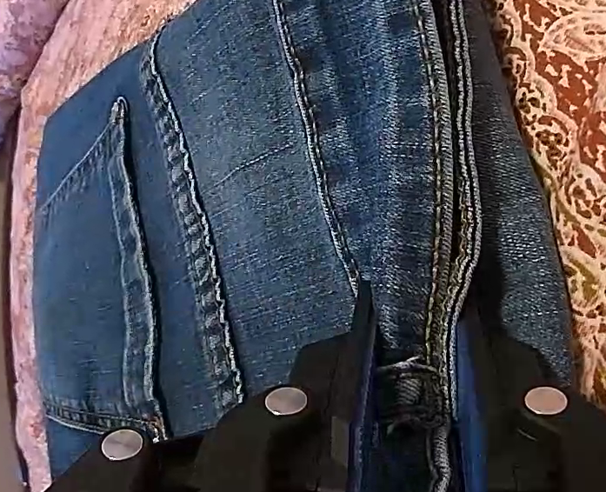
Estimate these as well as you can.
1. Roughly how far is the spot at pixel [438, 156] from the spot at pixel [113, 19] in the actual scene (millimeters)?
441
2. which of the spot at pixel [113, 19] and the jeans @ [262, 127] does the camera see from farther away
spot at pixel [113, 19]
3. I'd like the distance from the camera to the spot at pixel [27, 89]. [millimeters]
777
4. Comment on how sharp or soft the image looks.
The image is a little soft and grainy, though the main seams and stitching can still be made out.
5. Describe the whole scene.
A folded pair of blue jeans lies on patterned fabric, with a back pocket and several stitched seams visible. Dark gripper jaws reach in from the bottom of the view, on either side of a seam. The fabric around the jeans is pinkish on the left and reddish-brown with a cream lacy pattern on the right.
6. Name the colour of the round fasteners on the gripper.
The round fasteners are silver.
7. For the log: distance between the jeans @ [262, 127] and the spot at pixel [27, 89] (millimeters)?
806
